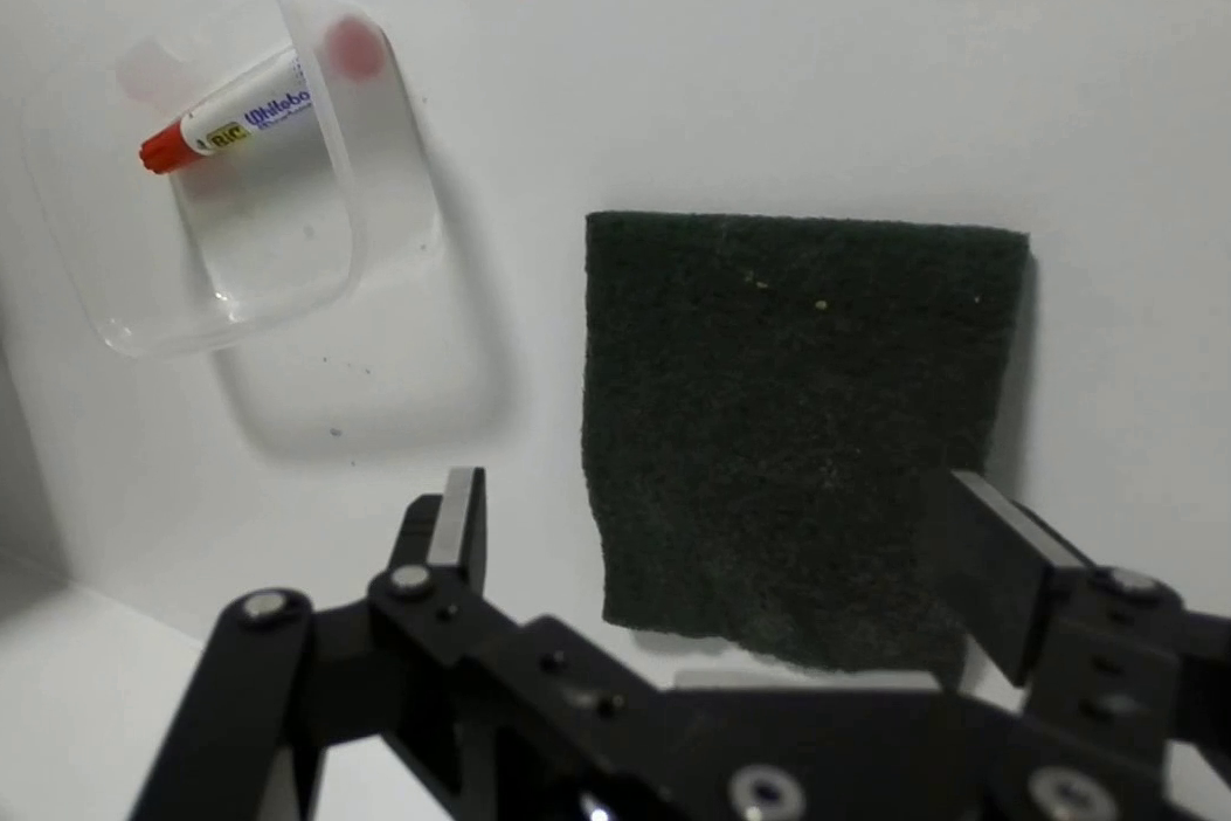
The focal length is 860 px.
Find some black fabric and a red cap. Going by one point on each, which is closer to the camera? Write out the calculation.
Black fabric: pixel (801, 337), depth ≈ 23.7 cm
Red cap: pixel (166, 152), depth ≈ 35.1 cm
Compare the depths: 23.7 < 35.1
Answer: black fabric
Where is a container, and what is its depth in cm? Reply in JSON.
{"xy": [213, 249], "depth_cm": 38.0}
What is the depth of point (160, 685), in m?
0.481
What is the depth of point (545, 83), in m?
0.266
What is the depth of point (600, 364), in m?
0.274
